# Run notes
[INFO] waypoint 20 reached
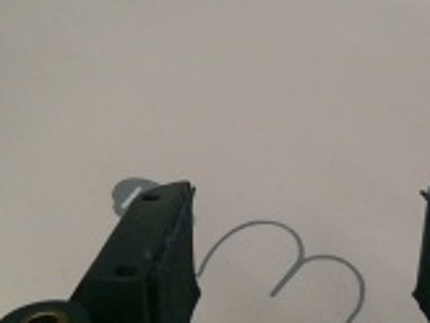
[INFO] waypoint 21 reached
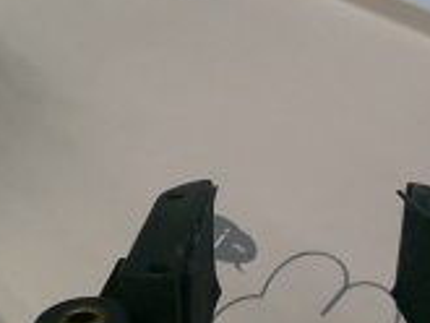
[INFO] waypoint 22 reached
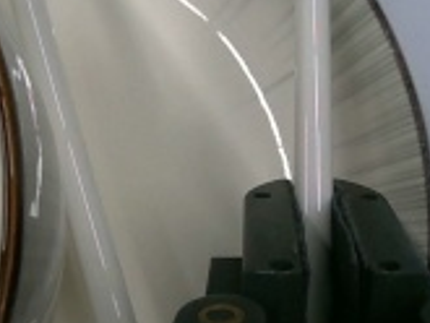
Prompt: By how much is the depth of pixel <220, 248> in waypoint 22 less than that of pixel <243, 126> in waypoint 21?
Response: 140 millimeters

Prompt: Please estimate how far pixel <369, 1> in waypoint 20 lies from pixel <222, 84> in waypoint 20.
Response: 86 millimeters

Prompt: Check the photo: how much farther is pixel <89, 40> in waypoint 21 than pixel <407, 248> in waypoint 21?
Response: 225 millimeters

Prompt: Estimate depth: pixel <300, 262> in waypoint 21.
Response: 213 millimeters

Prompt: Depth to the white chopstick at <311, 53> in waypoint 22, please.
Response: 106 millimeters

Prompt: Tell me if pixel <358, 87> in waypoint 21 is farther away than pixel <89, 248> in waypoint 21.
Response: yes

